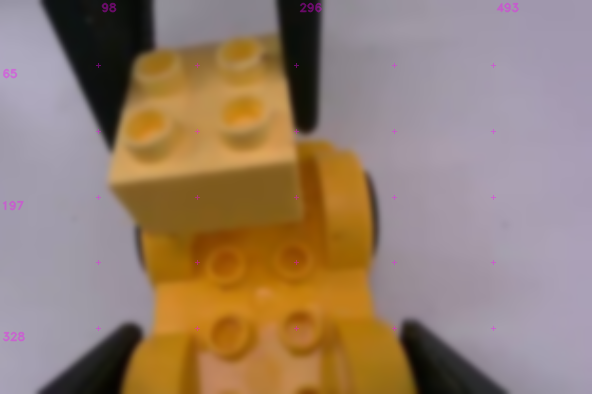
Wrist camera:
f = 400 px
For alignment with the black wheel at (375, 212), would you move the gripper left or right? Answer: The black wheel at (375, 212)? right.
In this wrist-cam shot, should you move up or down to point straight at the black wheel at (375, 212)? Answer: Up in the wrist-cam view.
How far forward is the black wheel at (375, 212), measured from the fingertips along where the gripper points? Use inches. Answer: 0.8 inches or so.
